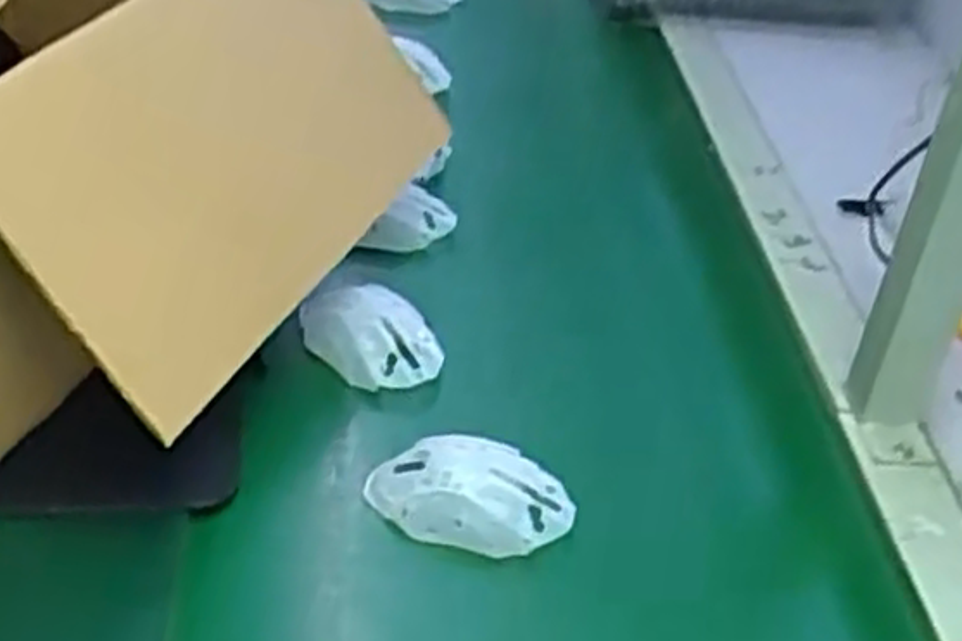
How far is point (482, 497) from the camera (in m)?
0.676
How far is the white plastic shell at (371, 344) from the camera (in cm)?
81.0
